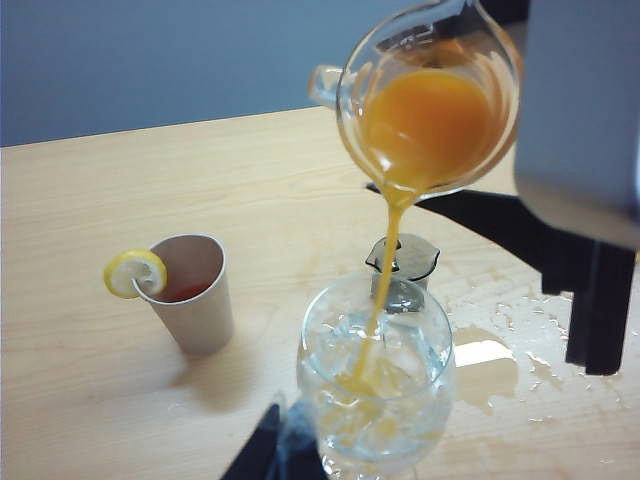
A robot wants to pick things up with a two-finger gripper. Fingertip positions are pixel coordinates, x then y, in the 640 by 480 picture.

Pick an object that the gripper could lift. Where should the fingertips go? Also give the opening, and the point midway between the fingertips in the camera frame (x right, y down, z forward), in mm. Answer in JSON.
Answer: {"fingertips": [[131, 309], [227, 251]], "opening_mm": 90, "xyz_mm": [-123, 32, 381]}

